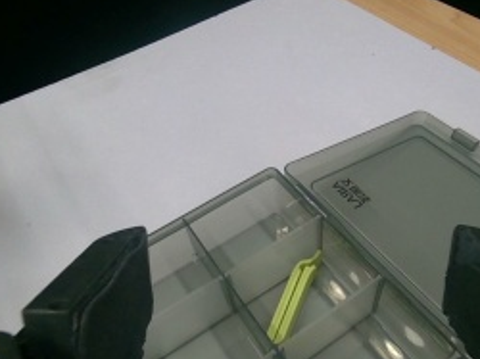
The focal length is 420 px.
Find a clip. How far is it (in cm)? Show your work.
Location: (294, 298)
Edges: (274, 342), (311, 255)
Size in the image = sqrt((311 - 274)^2 + (342 - 255)^2) = 95 px
Real size ≈ 5.6 cm
Depth = focal length * real size / size in the image = 420 * 5.6 / 95 = 24.8 cm
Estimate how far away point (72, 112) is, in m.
0.389
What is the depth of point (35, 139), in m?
0.370
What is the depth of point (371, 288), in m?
0.210
